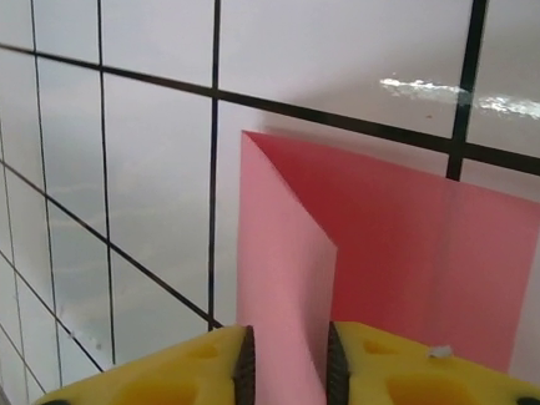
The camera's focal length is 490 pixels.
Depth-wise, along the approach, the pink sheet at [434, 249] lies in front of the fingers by 1.5 in.
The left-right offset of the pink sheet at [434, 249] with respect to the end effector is 1.5 in right.
